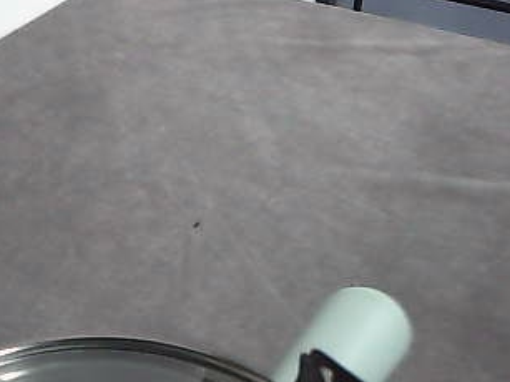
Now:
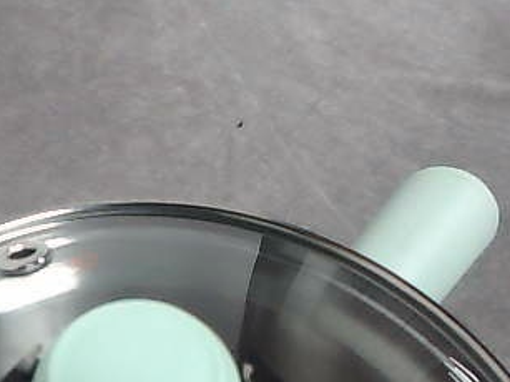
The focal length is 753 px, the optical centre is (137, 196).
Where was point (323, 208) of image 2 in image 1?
[272, 303]
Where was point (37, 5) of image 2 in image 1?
[9, 117]
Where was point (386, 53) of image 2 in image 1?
[331, 152]
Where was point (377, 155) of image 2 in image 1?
[323, 250]
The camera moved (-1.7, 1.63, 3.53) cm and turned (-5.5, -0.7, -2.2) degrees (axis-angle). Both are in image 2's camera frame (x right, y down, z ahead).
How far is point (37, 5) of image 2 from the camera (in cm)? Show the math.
Same point in image 1: (9, 117)
Lens distortion: small
Without the rotation = (9, 117) rotated by (5.5, 0.7, 2.2) degrees = (21, 38)
Parallax in y = 38 − 5 = 33 px
Pixels from centre = 38 − 196 = -158 px
Depth = (focal length × move down − pixels from centre × move ahead) / parallax = (753 × 1.63 − (-158) × 3.53) / 33 = (1227.39 − (-557.74)) / 33 = 1785.13 / 33 = 54.1 cm
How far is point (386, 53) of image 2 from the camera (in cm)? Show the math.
Same point in image 1: (331, 152)
Lens distortion: small
Without the rotation = (331, 152) rotated by (5.5, 0.7, 2.2) degrees = (346, 86)
Parallax in x = 346 − 386 = -40 px
Pixels from centre = 346 − 137 = 209 px
Depth = (focal length × move right − pixels from centre × move ahead) / parallax = (753 × (-1.7) − 209 × 3.53) / (-40) = (-1280.1 − 737.77) / (-40) = -2017.87 / (-40) = 50.4 cm
